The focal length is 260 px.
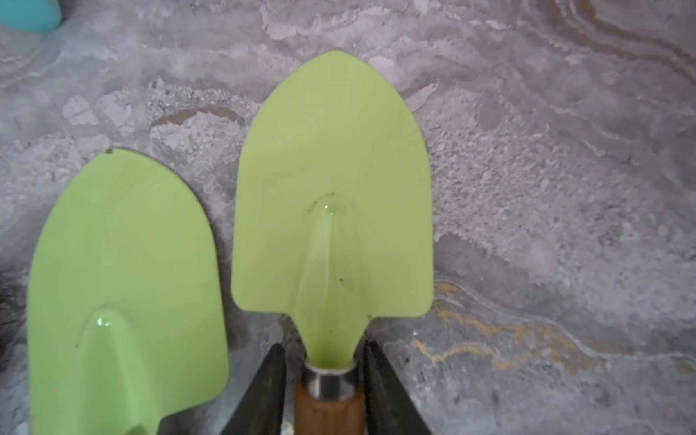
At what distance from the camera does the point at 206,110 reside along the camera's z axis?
10.5 cm

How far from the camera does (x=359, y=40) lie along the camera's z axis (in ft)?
0.358

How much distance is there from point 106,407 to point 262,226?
80 millimetres

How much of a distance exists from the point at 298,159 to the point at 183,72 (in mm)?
64

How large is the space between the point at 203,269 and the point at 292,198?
44mm

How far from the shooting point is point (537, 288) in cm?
10.8

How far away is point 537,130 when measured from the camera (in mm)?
110

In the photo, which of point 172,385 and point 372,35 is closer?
point 172,385

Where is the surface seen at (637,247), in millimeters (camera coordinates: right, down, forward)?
(110, 11, 110)

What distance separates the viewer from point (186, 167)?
0.341 ft

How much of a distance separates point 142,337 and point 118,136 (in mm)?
77

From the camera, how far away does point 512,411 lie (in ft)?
0.345

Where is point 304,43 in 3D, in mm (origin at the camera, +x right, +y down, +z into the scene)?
(-19, -69, 108)

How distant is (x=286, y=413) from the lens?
0.102m

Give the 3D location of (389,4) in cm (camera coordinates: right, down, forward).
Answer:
(1.7, -8.4, 11.0)

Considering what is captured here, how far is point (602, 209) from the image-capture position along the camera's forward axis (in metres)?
0.110

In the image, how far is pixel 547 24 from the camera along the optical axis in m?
0.112

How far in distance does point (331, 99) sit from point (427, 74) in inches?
1.65

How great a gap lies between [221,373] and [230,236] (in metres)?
0.047
